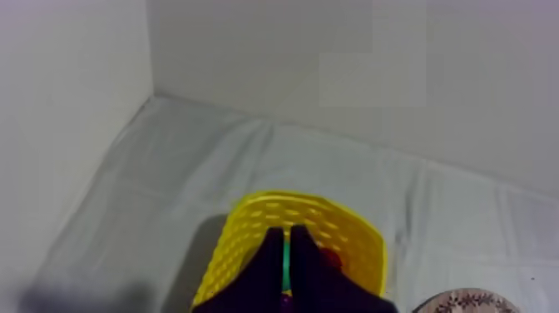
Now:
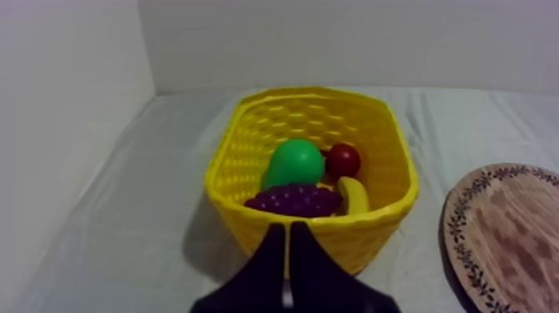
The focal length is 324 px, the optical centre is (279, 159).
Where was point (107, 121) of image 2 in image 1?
[96, 139]
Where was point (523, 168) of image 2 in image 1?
[489, 297]
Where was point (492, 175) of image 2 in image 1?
[458, 301]
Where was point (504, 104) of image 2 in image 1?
[502, 202]
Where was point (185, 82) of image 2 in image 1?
[185, 90]
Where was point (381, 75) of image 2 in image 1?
[393, 138]
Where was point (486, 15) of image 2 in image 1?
[521, 110]
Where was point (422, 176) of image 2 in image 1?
[395, 289]
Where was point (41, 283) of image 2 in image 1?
out of view
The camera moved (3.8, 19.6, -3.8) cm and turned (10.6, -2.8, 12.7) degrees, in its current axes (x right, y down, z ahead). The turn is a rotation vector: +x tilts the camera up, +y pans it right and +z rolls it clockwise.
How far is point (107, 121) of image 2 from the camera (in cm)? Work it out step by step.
Match in image 1: (96, 139)
Lens distortion: too large to triangulate
Depth ≈ 53.7 cm
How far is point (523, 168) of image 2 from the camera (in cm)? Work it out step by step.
Match in image 1: (489, 297)
Lens distortion: too large to triangulate
Depth ≈ 38.3 cm
